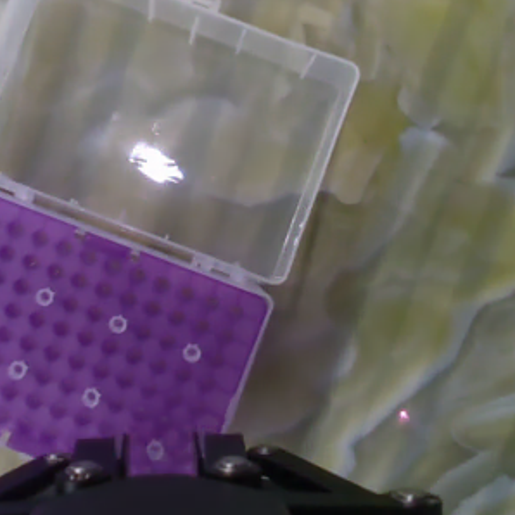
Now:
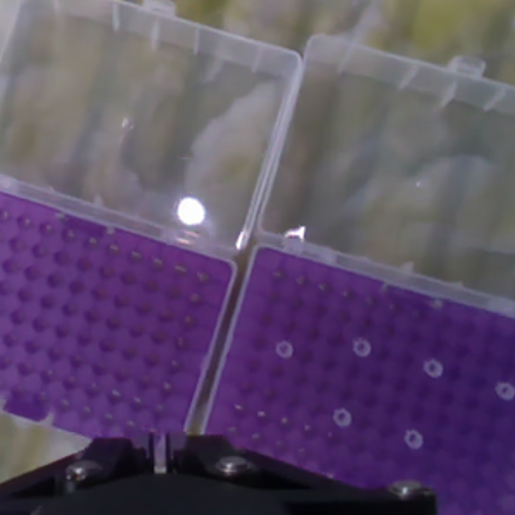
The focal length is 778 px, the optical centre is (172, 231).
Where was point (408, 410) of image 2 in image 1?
[90, 367]
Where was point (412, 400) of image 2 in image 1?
[95, 356]
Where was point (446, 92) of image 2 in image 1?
[192, 27]
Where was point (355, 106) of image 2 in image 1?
[98, 32]
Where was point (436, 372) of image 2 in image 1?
[120, 328]
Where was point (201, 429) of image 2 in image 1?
out of view
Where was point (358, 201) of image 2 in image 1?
[96, 138]
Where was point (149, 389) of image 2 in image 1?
out of view
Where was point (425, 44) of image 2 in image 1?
out of view
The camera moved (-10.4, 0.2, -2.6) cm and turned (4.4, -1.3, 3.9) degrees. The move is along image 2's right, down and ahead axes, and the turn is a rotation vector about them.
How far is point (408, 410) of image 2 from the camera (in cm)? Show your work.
In image 1: (90, 367)
Lens distortion: small
With the camera's turn undone = (90, 367) rotated by (-4.4, 1.3, -3.9) degrees = (118, 434)
Shift in x = 118 − 408 = -290 px
Pixels from centre = 118 − 172 = -54 px
Depth = (focal length × move right − pixels from centre × move ahead) / shift = (778 × (-10.4) − (-54) × (-2.6)) / (-290) = (-8091.2 − 140.4) / (-290) = -8231.6 / (-290) = 28.4 cm
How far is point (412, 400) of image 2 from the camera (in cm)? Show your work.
In image 1: (95, 356)
Lens distortion: small
With the camera's turn undone = (95, 356) rotated by (-4.4, 1.3, -3.9) degrees = (123, 422)
Shift in x = 123 − 412 = -289 px
Pixels from centre = 123 − 172 = -49 px
Depth = (focal length × move right − pixels from centre × move ahead) / shift = (778 × (-10.4) − (-49) × (-2.6)) / (-289) = (-8091.2 − 127.4) / (-289) = -8218.6 / (-289) = 28.4 cm
